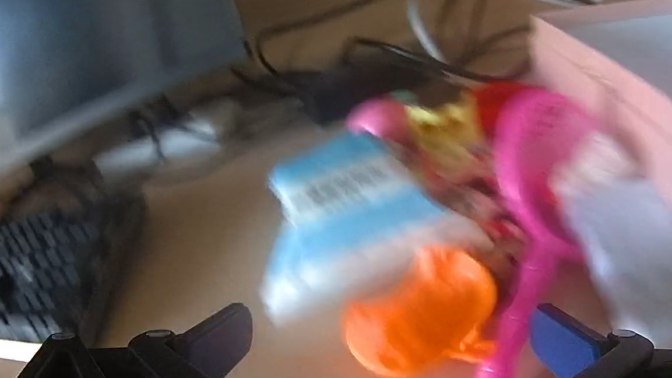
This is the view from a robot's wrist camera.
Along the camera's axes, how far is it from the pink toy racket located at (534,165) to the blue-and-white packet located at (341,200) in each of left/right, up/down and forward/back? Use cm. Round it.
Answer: 9 centimetres left, 2 centimetres down, 0 centimetres back
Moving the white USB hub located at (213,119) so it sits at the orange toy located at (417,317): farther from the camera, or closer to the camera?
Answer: Closer
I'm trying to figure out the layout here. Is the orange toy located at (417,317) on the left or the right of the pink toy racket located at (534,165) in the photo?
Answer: Left
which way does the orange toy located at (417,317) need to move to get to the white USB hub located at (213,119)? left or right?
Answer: Left
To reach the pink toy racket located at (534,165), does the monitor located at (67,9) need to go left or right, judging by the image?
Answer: Right
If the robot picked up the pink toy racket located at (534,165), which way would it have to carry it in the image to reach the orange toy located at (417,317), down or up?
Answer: Down
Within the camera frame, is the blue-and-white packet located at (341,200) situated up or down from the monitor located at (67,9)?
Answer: Down
